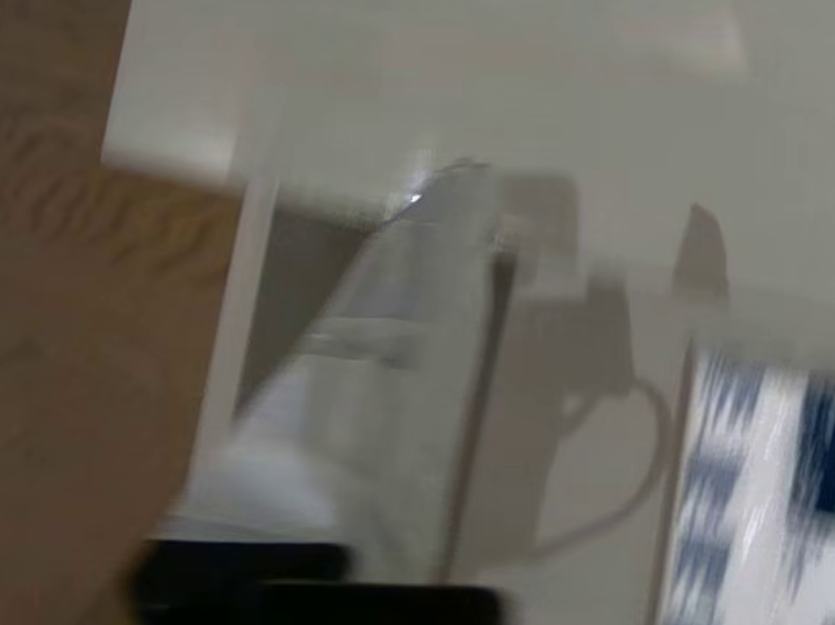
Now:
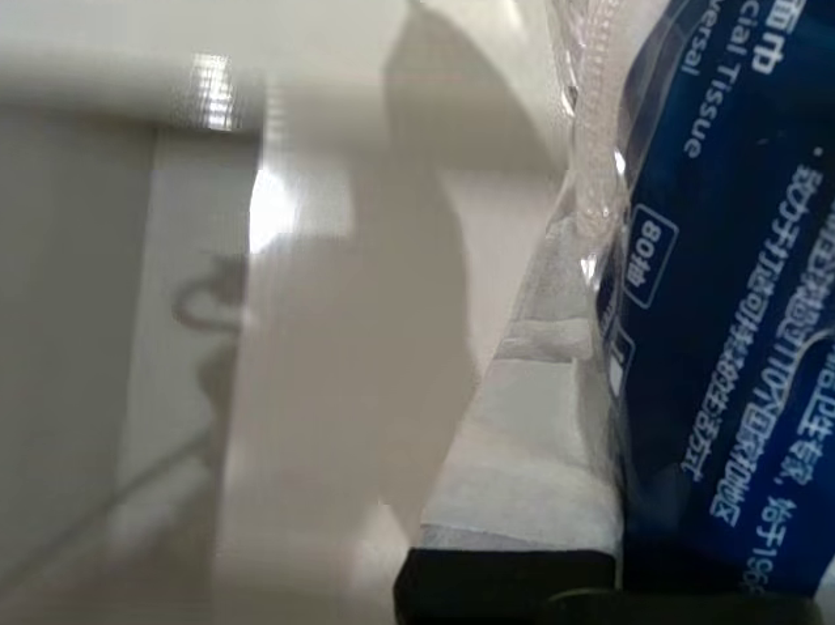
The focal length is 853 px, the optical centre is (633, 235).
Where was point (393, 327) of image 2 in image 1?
[627, 468]
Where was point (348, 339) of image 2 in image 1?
[581, 472]
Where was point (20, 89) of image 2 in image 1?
[321, 214]
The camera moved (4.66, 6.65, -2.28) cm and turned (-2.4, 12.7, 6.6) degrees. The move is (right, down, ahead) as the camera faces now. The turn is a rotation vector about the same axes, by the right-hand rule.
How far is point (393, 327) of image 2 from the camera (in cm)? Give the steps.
In image 1: (627, 468)
Lens distortion: small
With the camera's turn undone = (627, 468) rotated by (2.4, -12.7, -6.6) degrees = (461, 445)
Disparity in y = 445 - 327 = 118 px
Pixels from centre = 445 - 235 = 210 px
Depth = (focal length × move down - pixels from centre × move ahead) / disparity = (853 × 6.65 - 210 × (-2.28)) / 118 = (5672.45 - (-478.8)) / 118 = 6151.25 / 118 = 52.1 cm
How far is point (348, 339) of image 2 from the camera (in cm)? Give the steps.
In image 1: (581, 472)
Lens distortion: small
With the camera's turn undone = (581, 472) rotated by (2.4, -12.7, -6.6) degrees = (414, 457)
Disparity in y = 457 - 339 = 118 px
Pixels from centre = 457 - 235 = 222 px
Depth = (focal length × move down - pixels from centre × move ahead) / disparity = (853 × 6.65 - 222 × (-2.28)) / 118 = (5672.45 - (-506.16)) / 118 = 6178.61 / 118 = 52.4 cm
